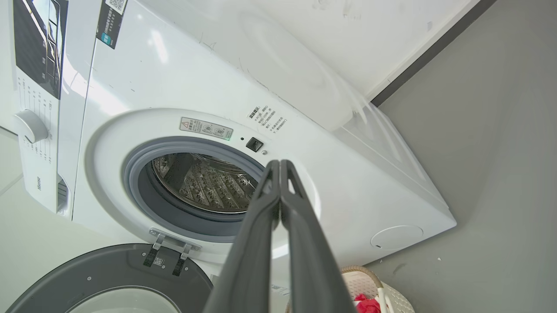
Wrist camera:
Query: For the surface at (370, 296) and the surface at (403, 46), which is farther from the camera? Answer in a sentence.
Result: Of the two, the surface at (370, 296) and the surface at (403, 46), the farther is the surface at (403, 46).
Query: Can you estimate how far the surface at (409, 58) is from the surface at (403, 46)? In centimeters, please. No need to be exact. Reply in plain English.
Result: Straight-line distance, the surface at (403, 46) to the surface at (409, 58): 6 cm.
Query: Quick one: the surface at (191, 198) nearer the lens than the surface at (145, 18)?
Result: No
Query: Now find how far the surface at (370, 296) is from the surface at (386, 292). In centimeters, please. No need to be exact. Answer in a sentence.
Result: The straight-line distance between the surface at (386, 292) and the surface at (370, 296) is 16 cm.
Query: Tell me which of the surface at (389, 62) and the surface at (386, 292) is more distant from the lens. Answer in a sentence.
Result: Between the surface at (389, 62) and the surface at (386, 292), the more distant from the lens is the surface at (389, 62).
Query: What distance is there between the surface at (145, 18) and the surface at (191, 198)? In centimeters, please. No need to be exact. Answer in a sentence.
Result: A straight line from the surface at (145, 18) to the surface at (191, 198) would be 52 cm long.
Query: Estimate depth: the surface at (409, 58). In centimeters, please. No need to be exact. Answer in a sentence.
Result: In camera coordinates, the surface at (409, 58) has a depth of 79 cm.
